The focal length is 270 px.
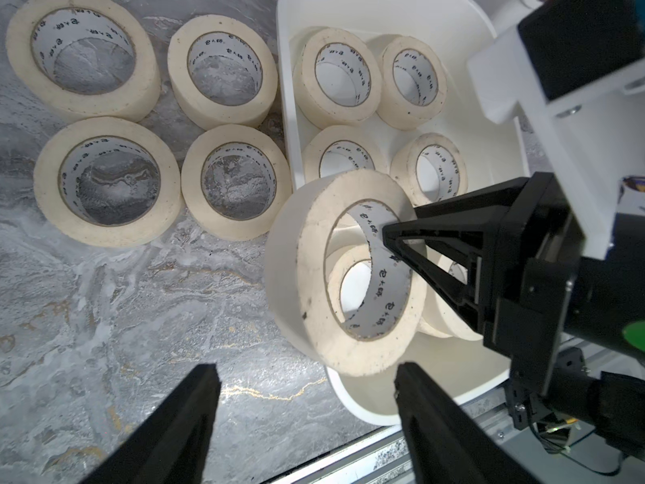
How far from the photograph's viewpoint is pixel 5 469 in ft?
0.735

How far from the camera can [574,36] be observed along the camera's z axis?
3.82 inches

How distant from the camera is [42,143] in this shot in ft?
0.798

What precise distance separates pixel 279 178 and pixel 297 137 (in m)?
0.059

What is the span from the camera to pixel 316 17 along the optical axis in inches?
13.01

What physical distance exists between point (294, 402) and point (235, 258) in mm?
172

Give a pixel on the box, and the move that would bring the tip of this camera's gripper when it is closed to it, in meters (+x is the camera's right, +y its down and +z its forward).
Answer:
(292, 129), offset (-0.024, -0.144, 0.150)

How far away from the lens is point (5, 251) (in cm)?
22.9

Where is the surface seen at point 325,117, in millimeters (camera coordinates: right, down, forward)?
(3, -145, 331)

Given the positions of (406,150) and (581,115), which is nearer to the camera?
(581,115)

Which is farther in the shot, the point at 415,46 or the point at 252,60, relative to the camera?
the point at 415,46

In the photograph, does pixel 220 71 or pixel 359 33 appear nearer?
pixel 220 71

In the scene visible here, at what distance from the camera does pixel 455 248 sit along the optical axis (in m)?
0.175

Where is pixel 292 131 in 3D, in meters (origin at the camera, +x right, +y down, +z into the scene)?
(-0.028, -0.097, 0.247)

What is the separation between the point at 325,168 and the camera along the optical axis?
13.57 inches

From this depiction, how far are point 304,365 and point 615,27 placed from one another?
337 mm

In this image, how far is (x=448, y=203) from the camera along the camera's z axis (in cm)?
19.2
